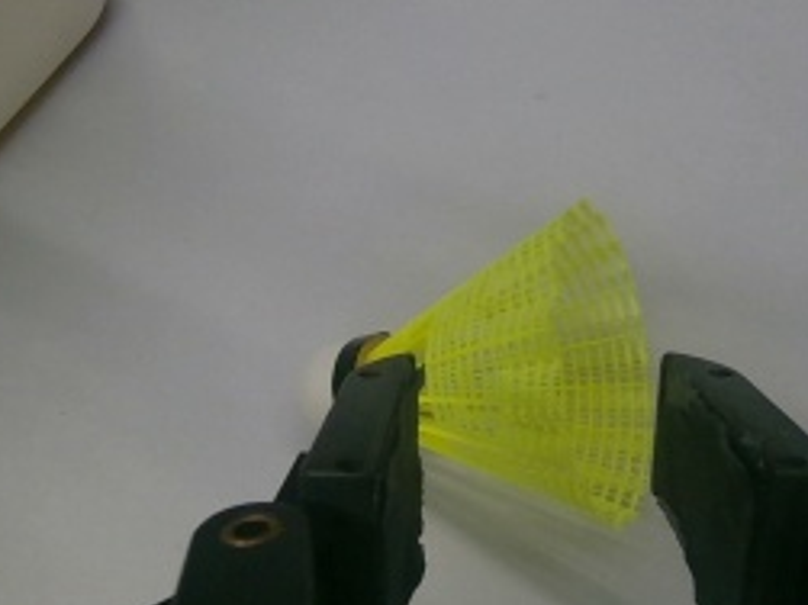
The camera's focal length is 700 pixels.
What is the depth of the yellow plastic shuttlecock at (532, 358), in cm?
14.5
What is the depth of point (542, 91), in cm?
21.6
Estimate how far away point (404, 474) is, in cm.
8.5
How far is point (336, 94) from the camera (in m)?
0.232
